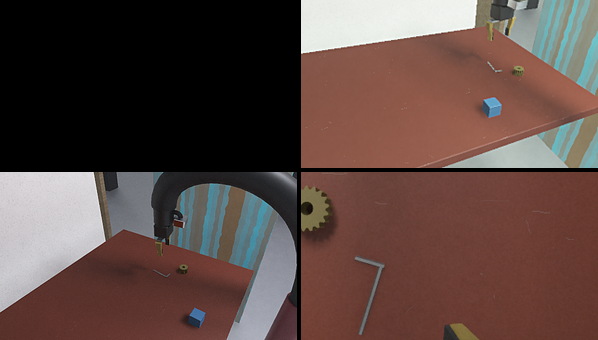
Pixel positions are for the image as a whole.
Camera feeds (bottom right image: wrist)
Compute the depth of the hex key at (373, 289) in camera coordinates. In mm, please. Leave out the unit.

220

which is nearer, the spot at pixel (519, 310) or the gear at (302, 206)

gear at (302, 206)

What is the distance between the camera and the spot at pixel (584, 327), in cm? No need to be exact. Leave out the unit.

30

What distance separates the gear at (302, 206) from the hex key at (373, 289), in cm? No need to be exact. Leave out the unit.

9

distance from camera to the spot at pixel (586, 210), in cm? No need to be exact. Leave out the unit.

28

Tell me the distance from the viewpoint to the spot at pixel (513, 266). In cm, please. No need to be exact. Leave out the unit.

26

